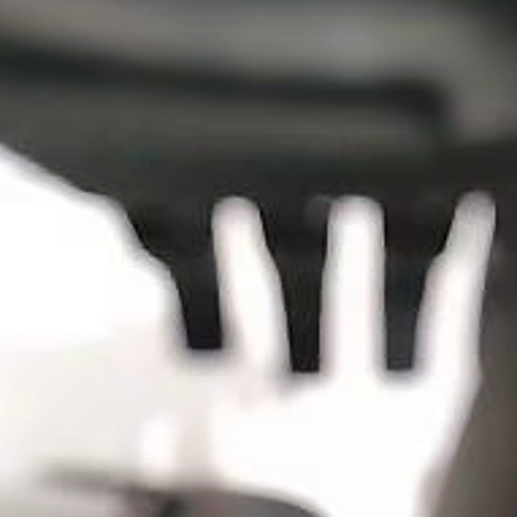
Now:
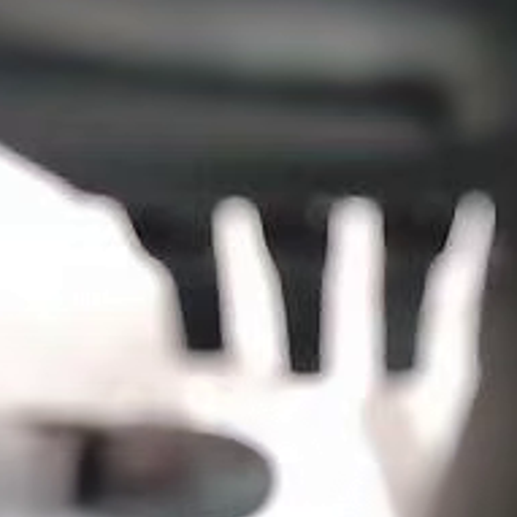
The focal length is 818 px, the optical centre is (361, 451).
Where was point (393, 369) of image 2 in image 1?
on the gripper
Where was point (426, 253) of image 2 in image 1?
on the gripper
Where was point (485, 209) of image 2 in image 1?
on the gripper
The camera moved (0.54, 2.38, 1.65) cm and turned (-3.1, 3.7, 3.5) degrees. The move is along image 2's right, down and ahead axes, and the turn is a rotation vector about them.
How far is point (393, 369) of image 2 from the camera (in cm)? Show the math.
Same point in image 1: it moves with the camera, so can't triangulate
Depth by eye ≈ 16.9 cm
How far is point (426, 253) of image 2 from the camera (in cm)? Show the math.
Same point in image 1: it moves with the camera, so can't triangulate
Depth by eye ≈ 13.8 cm
